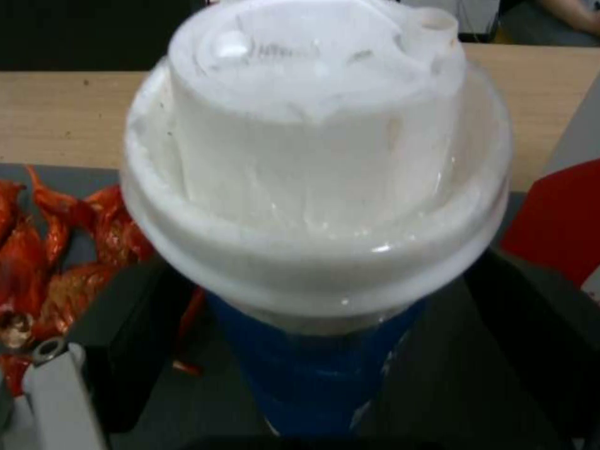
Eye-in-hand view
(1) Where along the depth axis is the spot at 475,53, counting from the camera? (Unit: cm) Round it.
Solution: 39 centimetres
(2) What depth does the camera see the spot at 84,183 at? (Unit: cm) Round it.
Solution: 23 centimetres
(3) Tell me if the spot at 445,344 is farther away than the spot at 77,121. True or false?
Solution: False
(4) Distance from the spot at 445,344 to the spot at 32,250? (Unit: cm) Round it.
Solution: 23 centimetres
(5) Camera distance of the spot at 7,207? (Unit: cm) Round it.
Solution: 17 centimetres
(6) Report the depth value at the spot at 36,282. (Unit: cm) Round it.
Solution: 16 centimetres
